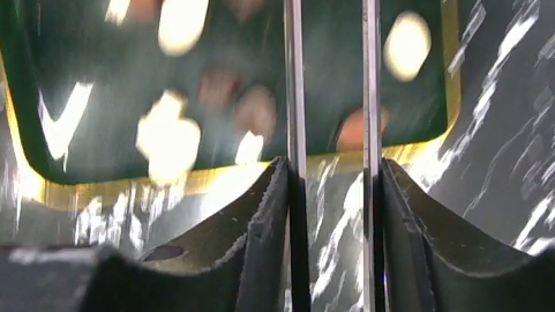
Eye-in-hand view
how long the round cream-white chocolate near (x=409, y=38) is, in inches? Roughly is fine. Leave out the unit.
2
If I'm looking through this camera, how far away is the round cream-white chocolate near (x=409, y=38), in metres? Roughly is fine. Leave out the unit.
0.35
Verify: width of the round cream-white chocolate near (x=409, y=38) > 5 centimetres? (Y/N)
N
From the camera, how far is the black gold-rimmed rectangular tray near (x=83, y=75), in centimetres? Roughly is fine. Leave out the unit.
32
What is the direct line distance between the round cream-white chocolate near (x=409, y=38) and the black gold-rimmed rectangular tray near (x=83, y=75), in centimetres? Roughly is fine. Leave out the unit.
24
